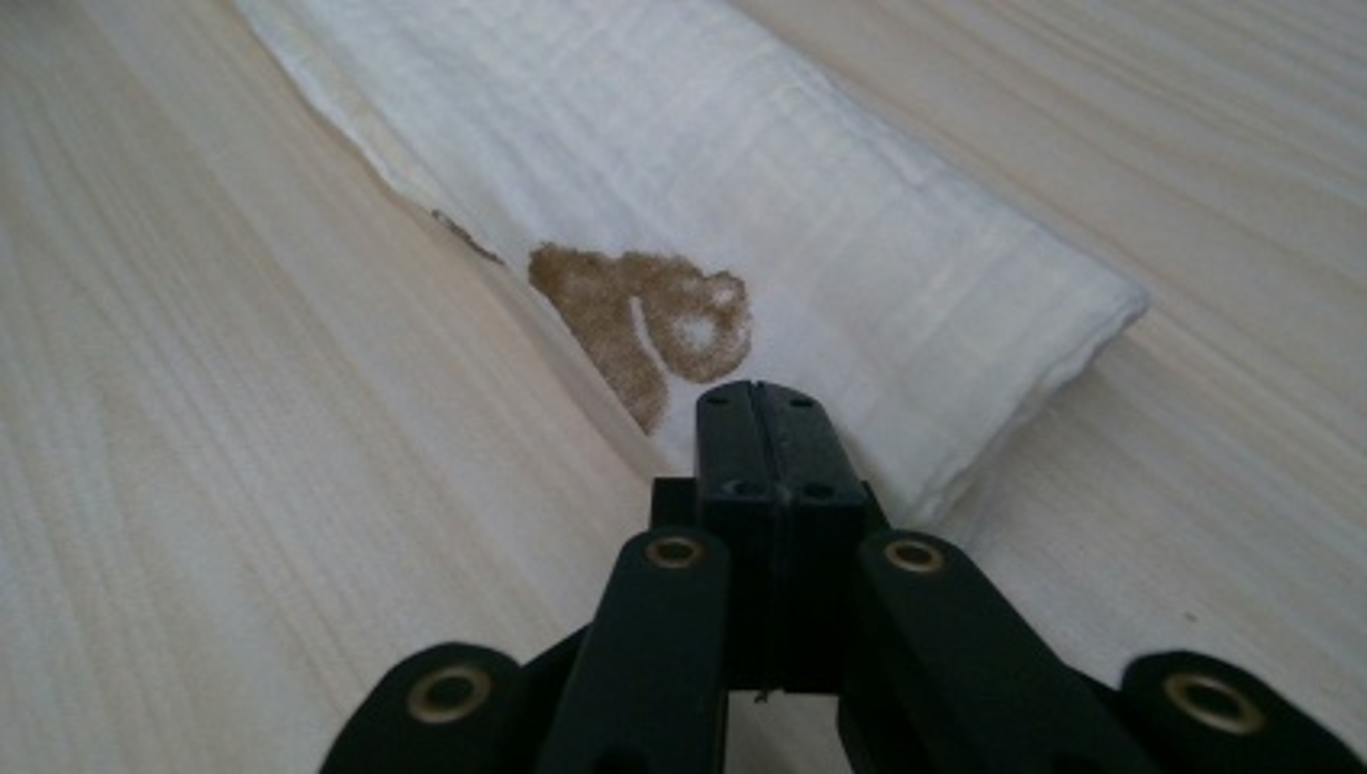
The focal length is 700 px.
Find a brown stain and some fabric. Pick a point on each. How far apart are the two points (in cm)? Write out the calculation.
Brown stain: at (694, 304), depth ≈ 11.8 cm
Fabric: at (746, 240), depth ≈ 12.2 cm
Difference in the image plane ≈ 1.5 cm
Depth difference = 12.2 − 11.8 = 0.4 cm
Distance = √(difference in the image plane² + depth difference²) = √(1.5² + 0.4²) = 1.6 cm
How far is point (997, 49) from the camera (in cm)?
15.7
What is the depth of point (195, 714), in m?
0.110
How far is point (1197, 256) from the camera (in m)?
0.132
